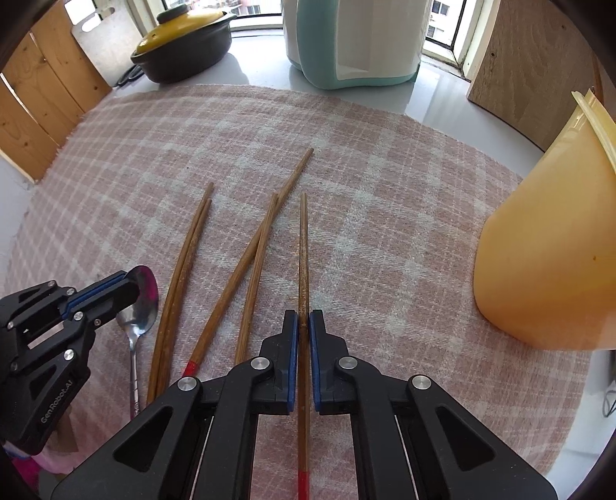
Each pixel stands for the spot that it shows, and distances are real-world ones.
Q1. distance the spot at pixel column 118, row 383 and the spot at pixel column 120, row 174
Answer in a sentence.
A1. Measured point to point, the spot at pixel column 118, row 383 and the spot at pixel column 120, row 174 are 20.7 cm apart.

Q2. What's the range from the camera to the spot at pixel column 419, row 124? Answer in a sentence.
A2. Along the camera's viewing axis, the spot at pixel column 419, row 124 is 18.2 cm out.

Q3. I'd like to know the distance between the spot at pixel column 178, row 247 and the spot at pixel column 405, row 294. Answer in a sentence.
A3. The spot at pixel column 405, row 294 lies at a distance from the spot at pixel column 178, row 247 of about 16.0 cm.

Q4. From where the camera is, is the spot at pixel column 120, row 174 the more distant one compared to the spot at pixel column 178, row 247?
A4. yes

